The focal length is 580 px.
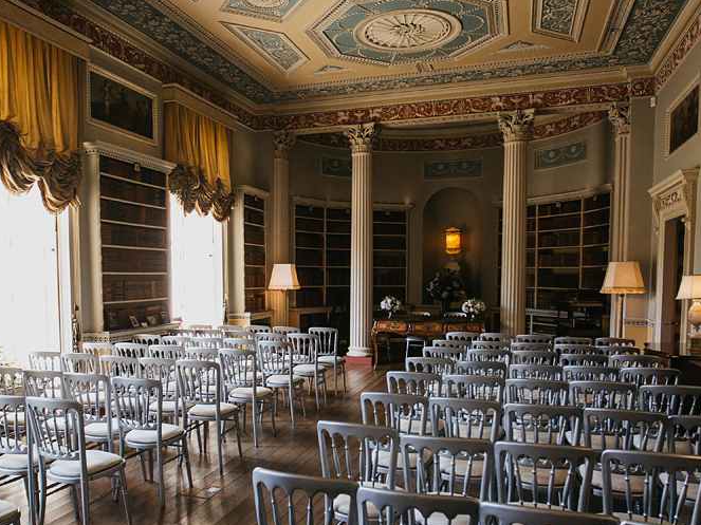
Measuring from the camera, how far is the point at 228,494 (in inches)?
165

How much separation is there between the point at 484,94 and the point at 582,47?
188 cm

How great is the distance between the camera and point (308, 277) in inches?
517

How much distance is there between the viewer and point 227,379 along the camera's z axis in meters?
5.98

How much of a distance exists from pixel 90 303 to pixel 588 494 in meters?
6.21

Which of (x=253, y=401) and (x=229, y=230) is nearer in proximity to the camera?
(x=253, y=401)

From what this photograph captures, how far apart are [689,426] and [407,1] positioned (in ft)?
21.4

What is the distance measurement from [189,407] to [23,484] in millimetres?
1427

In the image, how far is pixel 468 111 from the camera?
11.1 m

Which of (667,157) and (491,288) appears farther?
(491,288)

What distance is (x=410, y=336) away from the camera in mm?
10495

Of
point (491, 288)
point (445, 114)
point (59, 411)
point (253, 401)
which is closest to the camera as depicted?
point (59, 411)

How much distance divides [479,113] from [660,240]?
12.4 ft

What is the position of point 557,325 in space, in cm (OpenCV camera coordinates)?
(432, 139, 1259)

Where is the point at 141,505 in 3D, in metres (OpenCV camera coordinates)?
(-1.51, 1.75, 3.92)

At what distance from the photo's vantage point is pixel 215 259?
10.2 meters

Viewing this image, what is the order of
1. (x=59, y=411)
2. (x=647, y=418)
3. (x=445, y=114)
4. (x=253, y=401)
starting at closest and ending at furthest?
(x=647, y=418) → (x=59, y=411) → (x=253, y=401) → (x=445, y=114)

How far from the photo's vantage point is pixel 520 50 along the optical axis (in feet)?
31.7

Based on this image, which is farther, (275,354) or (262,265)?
(262,265)

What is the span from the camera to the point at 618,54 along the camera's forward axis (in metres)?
9.70

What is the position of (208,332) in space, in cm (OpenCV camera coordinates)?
(-203, 101, 806)

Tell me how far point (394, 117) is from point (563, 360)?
6.90m

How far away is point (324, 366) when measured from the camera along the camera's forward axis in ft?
24.7
